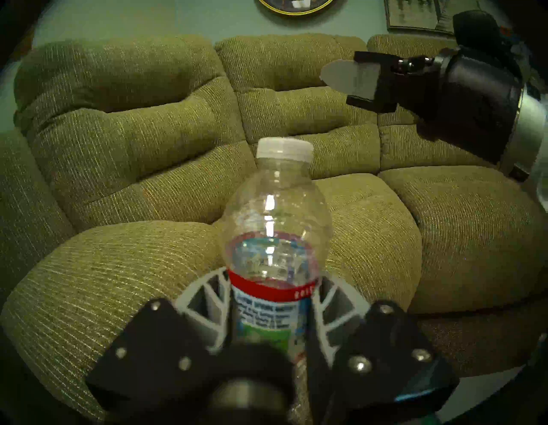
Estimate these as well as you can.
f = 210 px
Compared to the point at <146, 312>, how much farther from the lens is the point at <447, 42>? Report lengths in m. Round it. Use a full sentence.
Measured from the camera, the point at <447, 42> sits behind the point at <146, 312> by 0.70 metres.

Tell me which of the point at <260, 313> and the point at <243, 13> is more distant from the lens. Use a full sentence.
Comparing how far the point at <260, 313> and the point at <243, 13> are from the camera, the farther is the point at <243, 13>.

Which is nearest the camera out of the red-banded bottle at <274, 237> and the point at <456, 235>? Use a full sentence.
When the red-banded bottle at <274, 237> and the point at <456, 235> are compared by distance to the camera, the closer is the red-banded bottle at <274, 237>.

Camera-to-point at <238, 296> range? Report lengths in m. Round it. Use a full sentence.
Looking through the camera, the point at <238, 296> is about 0.09 metres away.

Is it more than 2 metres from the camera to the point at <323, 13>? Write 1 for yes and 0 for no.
0

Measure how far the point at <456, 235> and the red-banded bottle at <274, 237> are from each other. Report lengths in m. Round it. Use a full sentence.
From the point at <456, 235> to the red-banded bottle at <274, 237> it is 0.64 metres.

